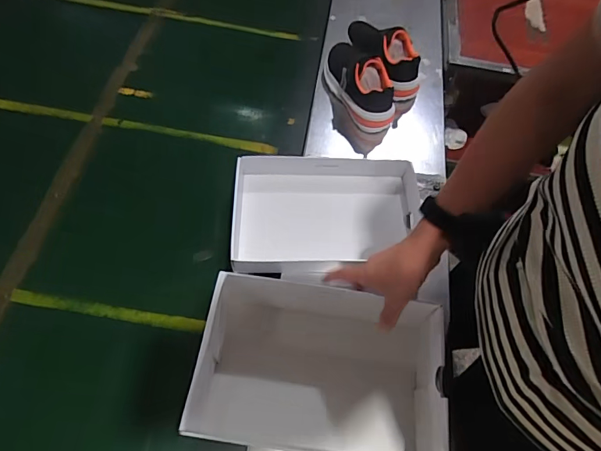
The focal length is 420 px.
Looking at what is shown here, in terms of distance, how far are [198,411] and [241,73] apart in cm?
71.6

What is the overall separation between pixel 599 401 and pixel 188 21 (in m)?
1.012

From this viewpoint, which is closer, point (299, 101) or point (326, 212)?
point (326, 212)

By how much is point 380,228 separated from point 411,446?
344mm

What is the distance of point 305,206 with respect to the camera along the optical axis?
739mm

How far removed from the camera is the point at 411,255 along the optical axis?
1.572 ft

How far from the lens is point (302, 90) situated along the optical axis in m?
1.009

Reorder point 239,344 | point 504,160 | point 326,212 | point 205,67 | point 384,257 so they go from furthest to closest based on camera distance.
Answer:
1. point 205,67
2. point 326,212
3. point 239,344
4. point 384,257
5. point 504,160

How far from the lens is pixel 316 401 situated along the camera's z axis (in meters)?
0.581

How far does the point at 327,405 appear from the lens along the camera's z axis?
0.580 m

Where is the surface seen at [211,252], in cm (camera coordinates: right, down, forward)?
(-14.7, 4.5, 70.9)

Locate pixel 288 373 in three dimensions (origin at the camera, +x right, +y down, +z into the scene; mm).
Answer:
(-16, 204, 596)

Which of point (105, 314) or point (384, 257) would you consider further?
point (105, 314)

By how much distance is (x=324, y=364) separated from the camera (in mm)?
601

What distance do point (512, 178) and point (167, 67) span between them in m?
0.799

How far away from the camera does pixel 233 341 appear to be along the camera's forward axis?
0.601m

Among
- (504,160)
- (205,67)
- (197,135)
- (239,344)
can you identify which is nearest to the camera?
(504,160)

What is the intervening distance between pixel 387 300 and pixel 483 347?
0.117m

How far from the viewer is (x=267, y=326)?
0.621 meters

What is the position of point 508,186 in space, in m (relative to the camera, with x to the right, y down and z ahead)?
(0.210, -0.039, 0.415)

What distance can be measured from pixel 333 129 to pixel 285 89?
25.0cm

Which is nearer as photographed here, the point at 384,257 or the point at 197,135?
the point at 384,257

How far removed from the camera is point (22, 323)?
2.068 feet
